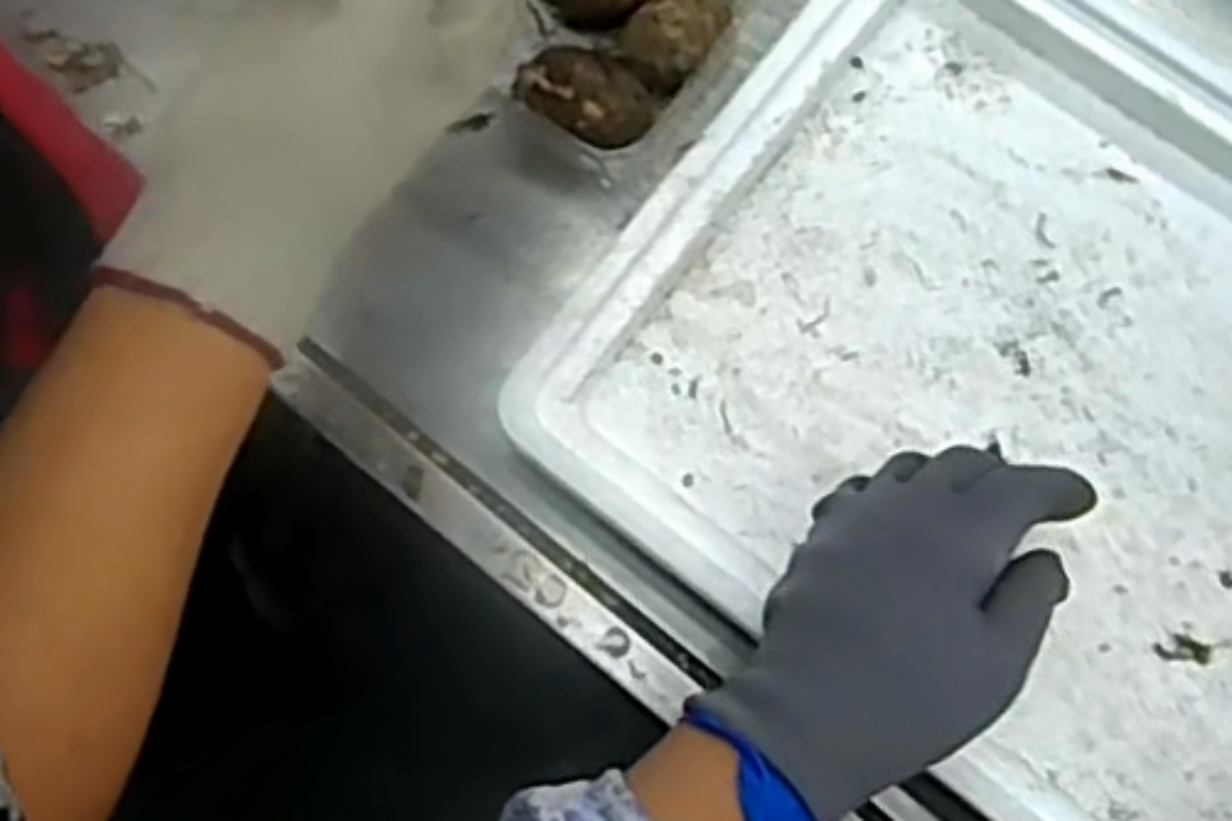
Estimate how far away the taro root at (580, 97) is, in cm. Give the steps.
Opposite edges: (530, 57), (648, 133)
True size ≈ 6.1 cm
Apparent size = √((648 − 530)² + (133 − 57)²) = 140 px
Focal length ≈ 1380 px
Depth = focal length × true size / apparent size = 1380 × 6.1 / 140 = 60.1 cm
